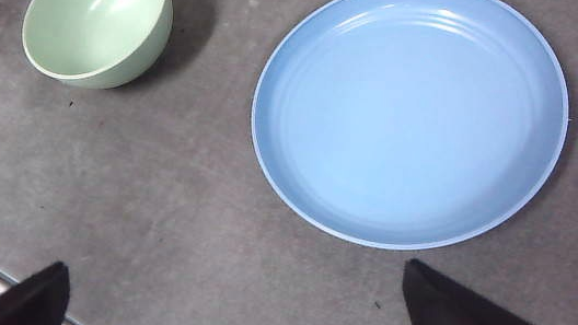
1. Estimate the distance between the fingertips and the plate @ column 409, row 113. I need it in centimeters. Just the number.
26.4
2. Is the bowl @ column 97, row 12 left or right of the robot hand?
left
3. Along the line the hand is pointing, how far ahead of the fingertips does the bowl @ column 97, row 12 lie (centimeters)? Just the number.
38.3
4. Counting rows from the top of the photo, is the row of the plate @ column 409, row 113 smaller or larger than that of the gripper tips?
smaller
